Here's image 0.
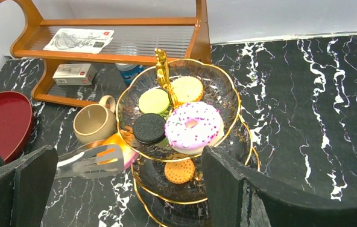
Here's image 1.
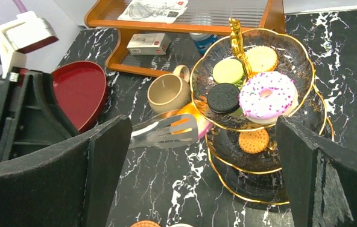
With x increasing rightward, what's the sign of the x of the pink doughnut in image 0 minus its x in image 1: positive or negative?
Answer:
negative
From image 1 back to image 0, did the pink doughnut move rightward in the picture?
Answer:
no
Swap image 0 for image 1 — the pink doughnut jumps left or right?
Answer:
right
